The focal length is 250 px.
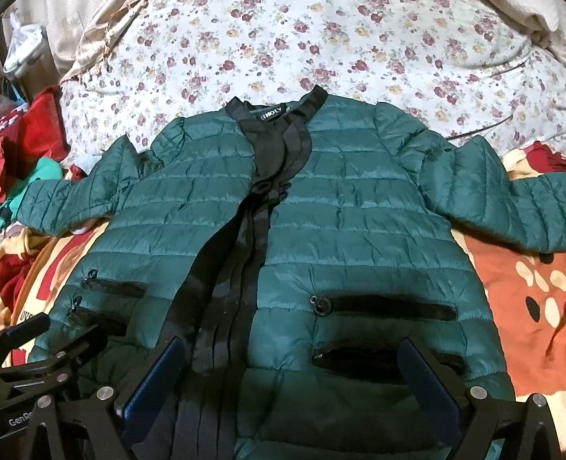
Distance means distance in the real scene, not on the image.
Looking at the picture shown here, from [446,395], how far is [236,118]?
17.61 inches

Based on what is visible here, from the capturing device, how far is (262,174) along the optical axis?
330 mm

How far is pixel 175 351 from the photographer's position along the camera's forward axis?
0.092 m

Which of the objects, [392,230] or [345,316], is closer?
[345,316]

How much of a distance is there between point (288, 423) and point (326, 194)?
0.236m

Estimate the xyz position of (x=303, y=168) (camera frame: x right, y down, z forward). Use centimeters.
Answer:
(2.6, -8.2, 32.8)

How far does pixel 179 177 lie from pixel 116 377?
289 millimetres

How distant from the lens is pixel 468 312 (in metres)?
0.155

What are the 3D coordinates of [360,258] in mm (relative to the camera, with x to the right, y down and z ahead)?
(65, 23, 206)

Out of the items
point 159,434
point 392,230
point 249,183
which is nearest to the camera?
point 159,434

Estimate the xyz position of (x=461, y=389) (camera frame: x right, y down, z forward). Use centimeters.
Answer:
(6.0, 5.0, 5.6)

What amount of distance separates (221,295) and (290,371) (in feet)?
0.286

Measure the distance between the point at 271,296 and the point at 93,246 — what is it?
0.265 meters

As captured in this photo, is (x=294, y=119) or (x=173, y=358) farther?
(x=294, y=119)

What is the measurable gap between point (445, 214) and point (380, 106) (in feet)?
0.710

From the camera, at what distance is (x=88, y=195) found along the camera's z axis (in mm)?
331

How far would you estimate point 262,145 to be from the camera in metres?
0.363

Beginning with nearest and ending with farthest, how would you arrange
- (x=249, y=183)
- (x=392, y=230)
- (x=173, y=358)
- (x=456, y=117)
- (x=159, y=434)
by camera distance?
1. (x=173, y=358)
2. (x=159, y=434)
3. (x=392, y=230)
4. (x=249, y=183)
5. (x=456, y=117)

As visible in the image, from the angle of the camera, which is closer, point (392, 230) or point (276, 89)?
point (392, 230)

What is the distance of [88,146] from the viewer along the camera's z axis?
0.544m

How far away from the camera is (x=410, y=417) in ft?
0.348

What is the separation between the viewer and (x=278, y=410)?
0.124 m

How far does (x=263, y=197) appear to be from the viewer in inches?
11.61
